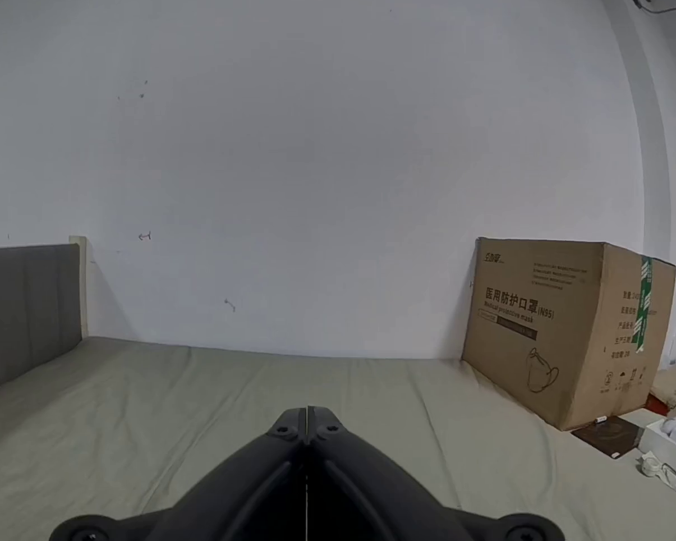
(1) Along the viewing direction, how far away is pixel (230, 114)? (Unit: centimetres)
Solution: 100.8 cm.
(2) Does pixel (450, 27) appear deeper in the image than pixel (47, 113)?
Solution: Yes.
(3) Is distance camera to pixel (401, 165) smaller than 270 cm?
Solution: Yes.
(4) Which one is more in the foreground, pixel (536, 398) or pixel (413, 29)?
Solution: Pixel (536, 398).
(5) Report the depth value at pixel (321, 180). (Unit: centimetres)
Solution: 108.6 cm.
(6) Estimate how far pixel (230, 114) lies from pixel (401, 165) in the physical scene. (Unit: centimetres)
Solution: 64.7 cm.
